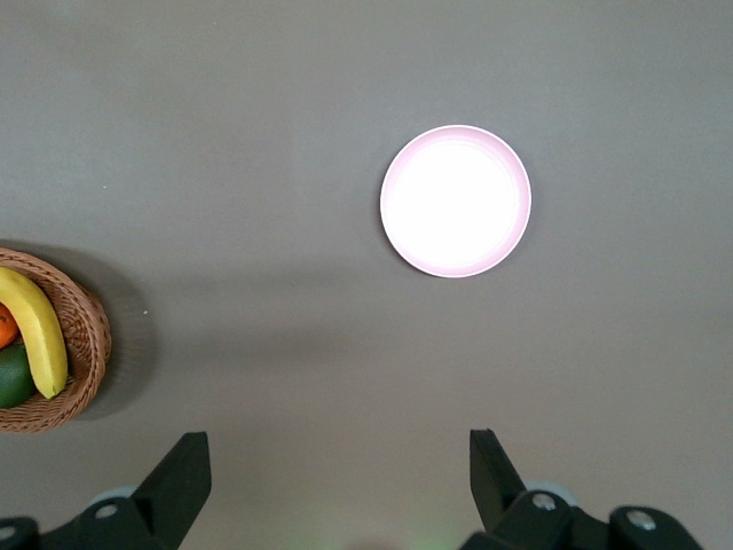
**I'm curious how wide the pink plate is. I need it in centimeters. Don't use digits.**
twenty centimetres

**Could you work out the distance between the pink plate at [457, 201] and the banana at [37, 332], in centimeters? Don't use digits.**
fifty-eight centimetres

